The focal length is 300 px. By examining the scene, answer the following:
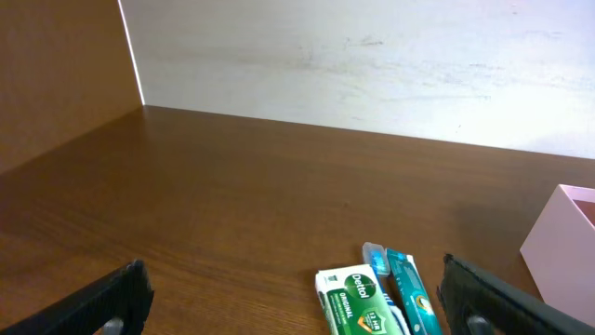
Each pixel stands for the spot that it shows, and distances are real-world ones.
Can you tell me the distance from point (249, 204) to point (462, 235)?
270 millimetres

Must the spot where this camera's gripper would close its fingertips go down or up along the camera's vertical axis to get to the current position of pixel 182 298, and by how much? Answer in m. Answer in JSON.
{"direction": "down", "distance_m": 0.089}

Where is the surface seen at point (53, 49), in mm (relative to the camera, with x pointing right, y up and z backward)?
(-440, 213, -536)

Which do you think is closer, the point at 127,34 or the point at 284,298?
the point at 284,298

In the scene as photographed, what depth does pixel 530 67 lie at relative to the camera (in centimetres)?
49.8

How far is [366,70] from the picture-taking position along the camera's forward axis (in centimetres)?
57.6

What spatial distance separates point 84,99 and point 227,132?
295mm

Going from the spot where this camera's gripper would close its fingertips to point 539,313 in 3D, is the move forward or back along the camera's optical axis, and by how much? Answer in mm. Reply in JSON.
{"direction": "back", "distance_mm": 34}

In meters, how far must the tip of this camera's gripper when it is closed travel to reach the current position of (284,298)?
0.210

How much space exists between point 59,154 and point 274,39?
1.470ft

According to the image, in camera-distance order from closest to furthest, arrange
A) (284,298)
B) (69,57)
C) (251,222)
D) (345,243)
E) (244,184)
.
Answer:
(284,298), (345,243), (251,222), (244,184), (69,57)

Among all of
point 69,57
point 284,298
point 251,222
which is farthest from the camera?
point 69,57

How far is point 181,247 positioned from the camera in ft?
1.115

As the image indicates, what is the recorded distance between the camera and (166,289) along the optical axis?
0.958ft

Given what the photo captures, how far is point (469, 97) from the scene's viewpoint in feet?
1.794

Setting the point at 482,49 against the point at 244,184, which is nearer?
the point at 244,184

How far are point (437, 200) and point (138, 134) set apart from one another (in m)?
0.564

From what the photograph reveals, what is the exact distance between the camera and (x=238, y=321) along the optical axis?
0.265 meters

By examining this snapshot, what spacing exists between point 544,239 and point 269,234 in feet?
0.934

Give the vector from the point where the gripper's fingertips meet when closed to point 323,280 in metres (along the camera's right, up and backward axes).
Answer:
(0.023, -0.067, -0.175)

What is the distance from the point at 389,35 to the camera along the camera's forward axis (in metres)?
0.537

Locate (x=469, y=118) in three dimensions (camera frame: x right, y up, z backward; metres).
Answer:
(0.322, 0.094, -0.564)

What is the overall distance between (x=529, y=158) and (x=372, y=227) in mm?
367

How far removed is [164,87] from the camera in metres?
0.733

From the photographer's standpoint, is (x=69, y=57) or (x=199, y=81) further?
(x=199, y=81)

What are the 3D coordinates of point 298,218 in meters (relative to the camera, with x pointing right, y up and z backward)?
(0.000, -0.064, -0.387)

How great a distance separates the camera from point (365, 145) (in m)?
0.573
